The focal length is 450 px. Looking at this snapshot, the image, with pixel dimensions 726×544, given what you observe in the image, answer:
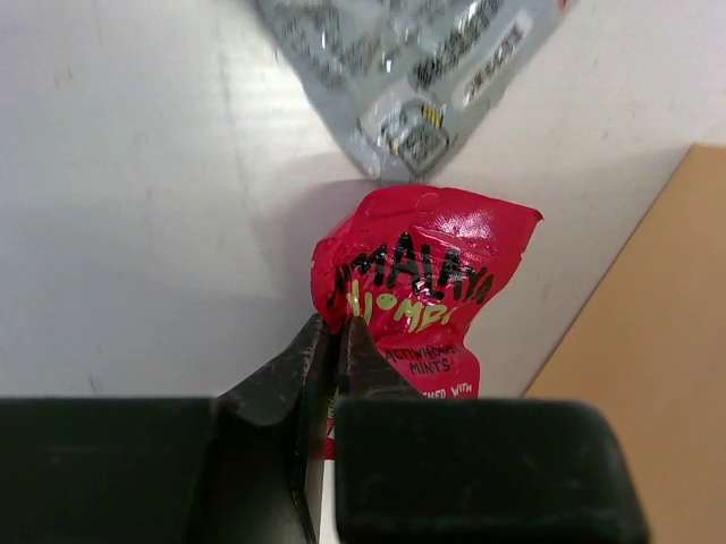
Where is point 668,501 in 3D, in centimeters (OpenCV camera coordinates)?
(10.3, 7.4, 14.4)

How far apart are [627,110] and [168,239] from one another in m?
0.167

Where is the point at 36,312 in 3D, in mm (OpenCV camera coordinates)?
(-85, 10, 118)

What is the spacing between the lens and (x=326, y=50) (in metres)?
0.119

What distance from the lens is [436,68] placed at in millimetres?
124

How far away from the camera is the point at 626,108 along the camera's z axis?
0.164 meters

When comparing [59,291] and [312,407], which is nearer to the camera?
[312,407]

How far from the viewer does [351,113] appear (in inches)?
5.03

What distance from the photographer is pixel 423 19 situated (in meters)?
0.121

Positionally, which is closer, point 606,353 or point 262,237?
point 262,237

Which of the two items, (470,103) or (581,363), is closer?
(470,103)

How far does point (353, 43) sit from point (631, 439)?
16.4cm

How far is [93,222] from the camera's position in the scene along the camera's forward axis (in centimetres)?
11.5

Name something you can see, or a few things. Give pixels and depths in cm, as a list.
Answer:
- desk (136, 204): 11.7 cm
- red mint packet (413, 285): 13.6 cm
- silver packet (410, 68): 12.5 cm

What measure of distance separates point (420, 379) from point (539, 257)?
0.075 meters

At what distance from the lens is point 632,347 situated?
173 mm

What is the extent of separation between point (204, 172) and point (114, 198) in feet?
0.078

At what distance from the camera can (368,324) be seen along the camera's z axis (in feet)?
0.450
